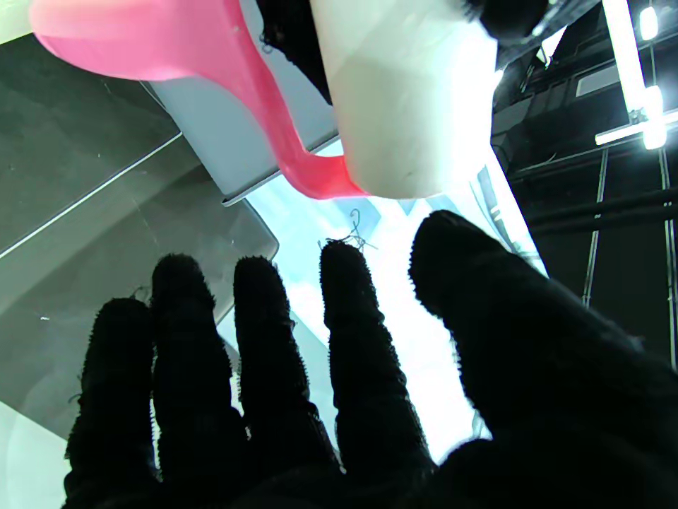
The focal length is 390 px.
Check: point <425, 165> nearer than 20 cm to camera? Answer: Yep.
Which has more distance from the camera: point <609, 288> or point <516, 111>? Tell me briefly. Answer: It would be point <516, 111>.
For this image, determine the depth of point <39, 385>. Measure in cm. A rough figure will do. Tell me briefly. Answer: It's 36 cm away.
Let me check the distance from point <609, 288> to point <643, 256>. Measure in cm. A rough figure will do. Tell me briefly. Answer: Close to 30 cm.
